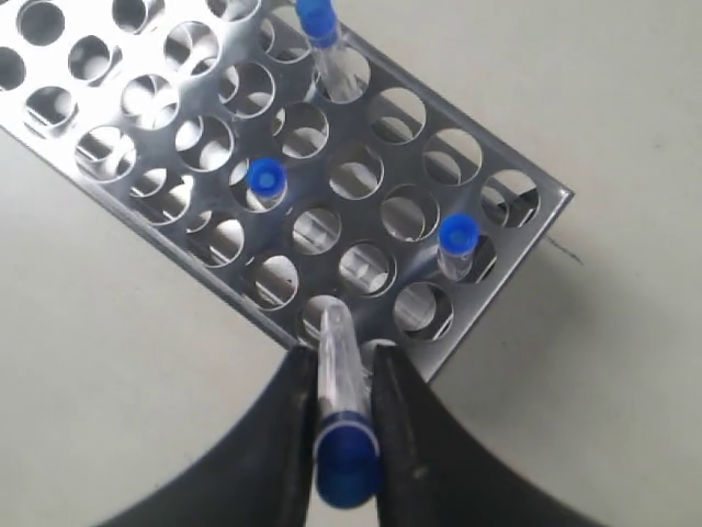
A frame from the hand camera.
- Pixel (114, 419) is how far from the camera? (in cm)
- 28.3 cm or so.
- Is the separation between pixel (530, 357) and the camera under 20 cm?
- No.
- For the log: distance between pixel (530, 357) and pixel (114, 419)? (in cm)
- Straight line: 21.8 cm.
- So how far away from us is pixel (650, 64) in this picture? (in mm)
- Close to 290 mm.
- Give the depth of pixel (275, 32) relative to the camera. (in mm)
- It's roughly 207 mm from the lens.
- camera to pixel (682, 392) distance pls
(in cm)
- Approximately 27.8 cm.
